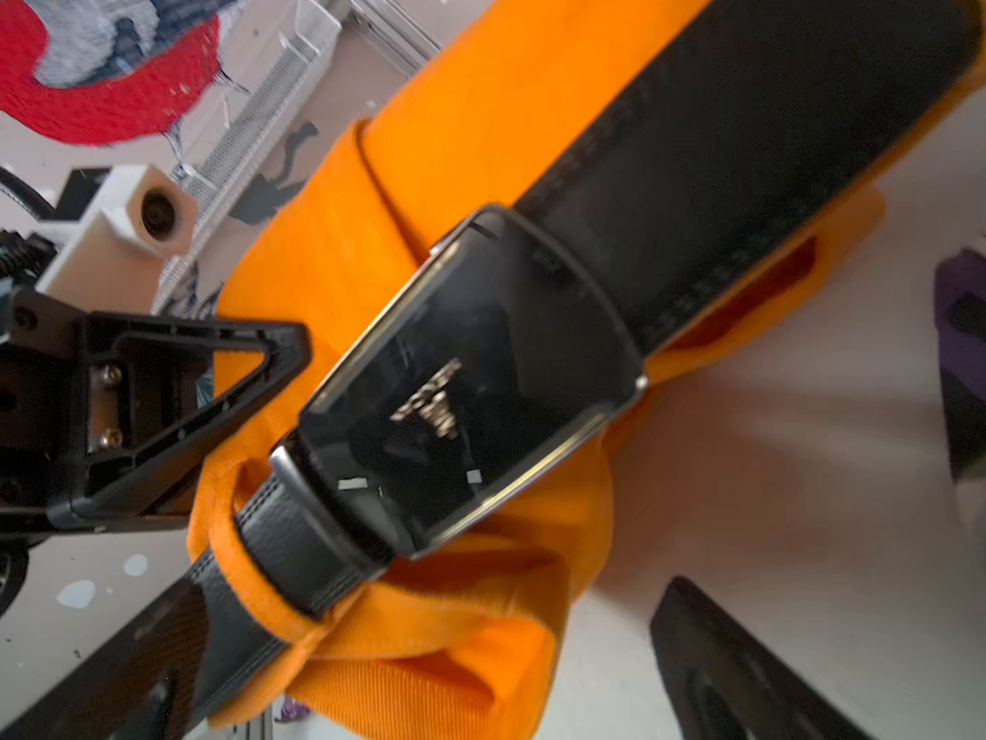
Taken left-right from the claw, the black belt seen at [702, 146] is located 4.6 centimeters right.
Taken left-right from the claw, the belt buckle seen at [473, 389] is located 0.8 centimeters right.
The approach-axis offset between the TCP and the belt buckle seen at [473, 389] is 1.6 centimeters.
